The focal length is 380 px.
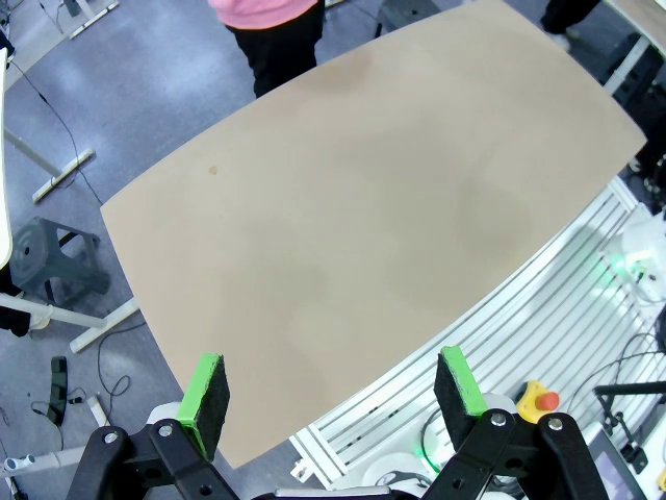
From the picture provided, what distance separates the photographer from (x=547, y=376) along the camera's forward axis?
2.284ft

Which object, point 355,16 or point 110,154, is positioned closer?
point 110,154

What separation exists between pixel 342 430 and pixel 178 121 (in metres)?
1.781

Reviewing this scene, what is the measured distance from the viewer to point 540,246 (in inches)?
24.97

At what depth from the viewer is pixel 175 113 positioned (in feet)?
6.091

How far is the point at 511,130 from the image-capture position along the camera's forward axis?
27.83 inches

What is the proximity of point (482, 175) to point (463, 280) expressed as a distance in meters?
0.215

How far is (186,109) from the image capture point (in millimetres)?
1855

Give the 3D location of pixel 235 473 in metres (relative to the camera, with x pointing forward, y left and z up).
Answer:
(1.370, 0.396, -0.894)

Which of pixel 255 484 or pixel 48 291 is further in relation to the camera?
pixel 48 291

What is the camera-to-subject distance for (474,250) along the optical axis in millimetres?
641

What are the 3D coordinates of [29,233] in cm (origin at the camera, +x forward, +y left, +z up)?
(125.5, 129.1, 10.7)

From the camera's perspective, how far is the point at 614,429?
627 millimetres

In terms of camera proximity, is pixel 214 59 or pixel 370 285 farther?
pixel 214 59

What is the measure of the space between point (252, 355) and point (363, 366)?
0.186m

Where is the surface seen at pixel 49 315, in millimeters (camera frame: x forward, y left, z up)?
(1128, 1052, -210)

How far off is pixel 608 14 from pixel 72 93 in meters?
4.148

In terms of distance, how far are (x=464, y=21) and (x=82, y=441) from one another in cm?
222.0

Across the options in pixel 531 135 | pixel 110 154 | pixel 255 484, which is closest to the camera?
pixel 531 135

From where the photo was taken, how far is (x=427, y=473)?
1.942 ft

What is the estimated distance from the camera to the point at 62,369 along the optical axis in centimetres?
147.0

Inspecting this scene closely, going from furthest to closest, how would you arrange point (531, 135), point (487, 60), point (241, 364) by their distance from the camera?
point (487, 60) > point (531, 135) > point (241, 364)

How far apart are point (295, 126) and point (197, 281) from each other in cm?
36.2
